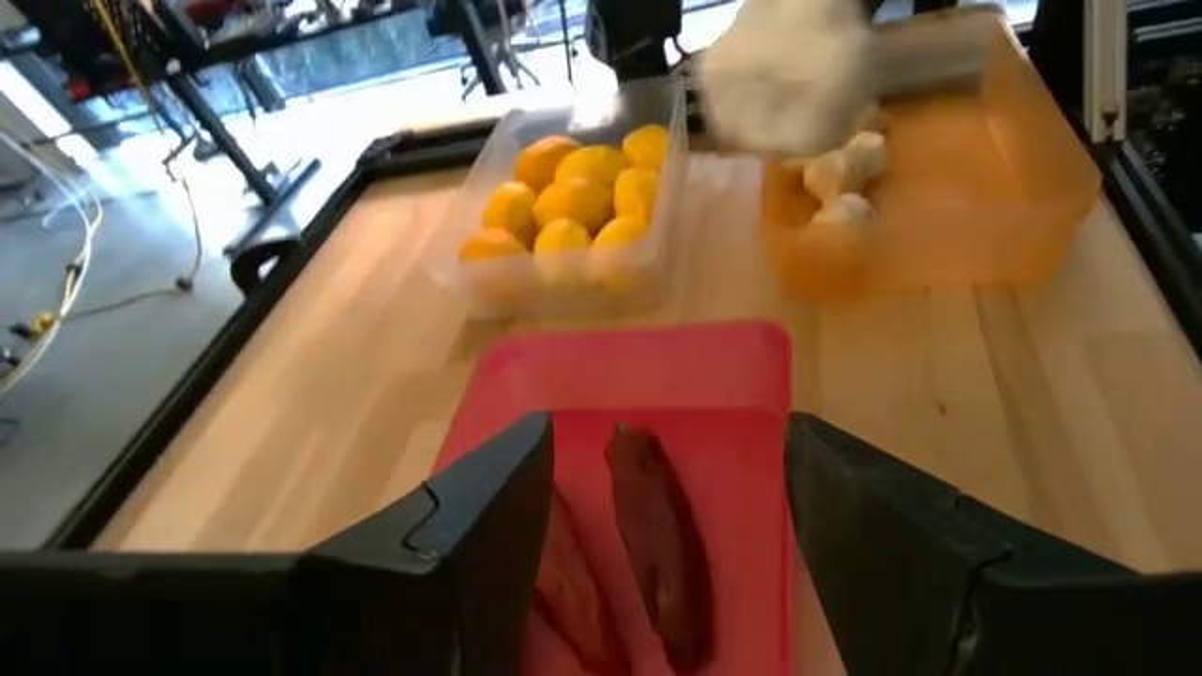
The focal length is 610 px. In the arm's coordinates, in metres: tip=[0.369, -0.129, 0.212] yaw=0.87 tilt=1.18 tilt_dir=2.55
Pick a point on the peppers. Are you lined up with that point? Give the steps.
Peppers: pixel (656, 545)
Spot straight below the gripper: below the image
Gap right in the image ≈ -0.033 m
Gap up in the image ≈ 0.084 m
Image right, in the arm's axes = (cos(yaw), sin(yaw)) = (cos(0.87), sin(0.87)) = (0.645, 0.764)
Image up, in the arm's axes = (-sin(yaw), cos(yaw)) = (-0.764, 0.645)
Move = gap right × image right + gap up × image up = -0.033 × (0.645, 0.764) + 0.084 × (-0.764, 0.645) = (-0.085, 0.029) m
New position = tip + move = (0.369, -0.129) + (-0.085, 0.029) = (0.284, -0.100) m
Distance to move = √((-0.085)² + 0.029²) = 0.090 m
Lined up (within 0.02 m)? 0.090 ≥ 0.02, so no
